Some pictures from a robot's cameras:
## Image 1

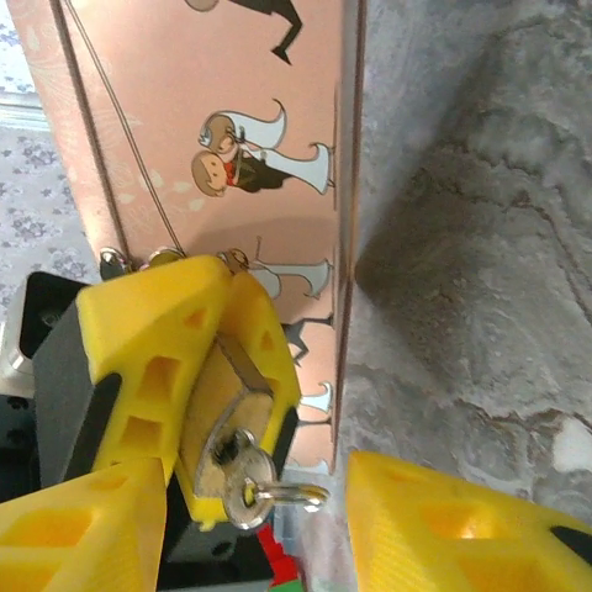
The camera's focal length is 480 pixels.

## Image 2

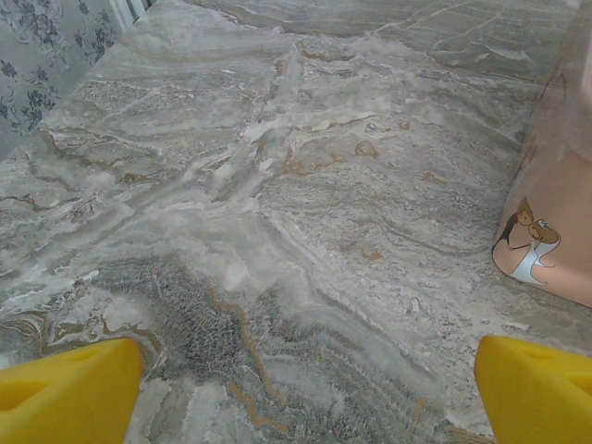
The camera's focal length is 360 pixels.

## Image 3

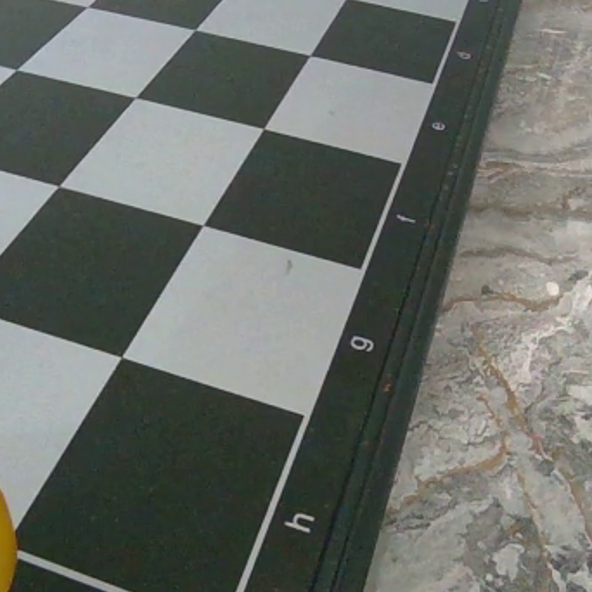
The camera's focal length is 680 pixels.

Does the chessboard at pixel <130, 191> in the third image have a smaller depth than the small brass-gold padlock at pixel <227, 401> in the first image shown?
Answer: no
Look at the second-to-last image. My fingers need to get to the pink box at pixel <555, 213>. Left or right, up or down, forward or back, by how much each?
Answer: right: 0.090 meters, up: 0.019 meters and forward: 0.049 meters
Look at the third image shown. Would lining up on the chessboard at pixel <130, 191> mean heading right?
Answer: no
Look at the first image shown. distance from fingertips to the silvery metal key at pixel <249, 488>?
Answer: 0.003 meters
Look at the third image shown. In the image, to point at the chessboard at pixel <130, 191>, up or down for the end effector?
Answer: up
